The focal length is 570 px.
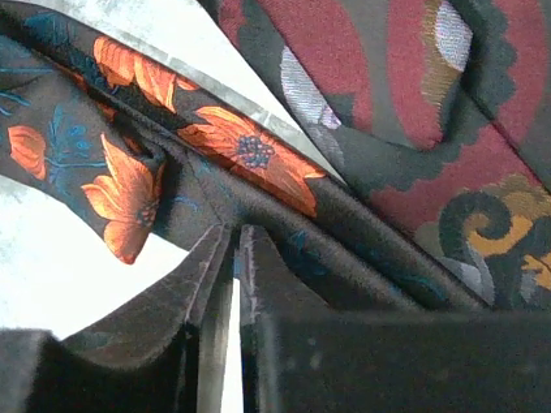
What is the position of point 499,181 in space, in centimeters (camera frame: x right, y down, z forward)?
(4.5, -0.5, 11.5)

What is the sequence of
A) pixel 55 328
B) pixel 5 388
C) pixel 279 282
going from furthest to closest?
pixel 55 328 → pixel 279 282 → pixel 5 388

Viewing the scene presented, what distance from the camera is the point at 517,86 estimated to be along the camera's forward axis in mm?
108

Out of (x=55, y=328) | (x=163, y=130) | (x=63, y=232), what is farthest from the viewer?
(x=55, y=328)

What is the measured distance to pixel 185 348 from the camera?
0.290ft

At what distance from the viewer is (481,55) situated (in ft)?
0.358

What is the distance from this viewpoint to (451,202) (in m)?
0.121

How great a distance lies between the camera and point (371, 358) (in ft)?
0.108

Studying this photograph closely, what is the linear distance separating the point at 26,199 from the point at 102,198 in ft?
0.234

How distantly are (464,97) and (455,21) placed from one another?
16mm

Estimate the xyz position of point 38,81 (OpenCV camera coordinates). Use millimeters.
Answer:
(-67, -35, 156)

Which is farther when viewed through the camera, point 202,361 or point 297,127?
point 297,127

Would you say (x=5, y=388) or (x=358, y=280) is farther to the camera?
(x=358, y=280)

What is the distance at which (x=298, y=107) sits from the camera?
131 millimetres

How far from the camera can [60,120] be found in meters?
0.154

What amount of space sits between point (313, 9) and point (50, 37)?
3.50 inches

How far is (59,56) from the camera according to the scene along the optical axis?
0.534 ft

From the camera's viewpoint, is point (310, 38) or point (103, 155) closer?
point (310, 38)

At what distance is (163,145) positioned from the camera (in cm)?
15.5

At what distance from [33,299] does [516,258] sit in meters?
0.187

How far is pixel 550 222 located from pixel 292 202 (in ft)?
0.189

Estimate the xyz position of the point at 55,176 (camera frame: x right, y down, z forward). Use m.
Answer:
(-0.064, -0.009, 0.162)

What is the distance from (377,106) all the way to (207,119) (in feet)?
0.161
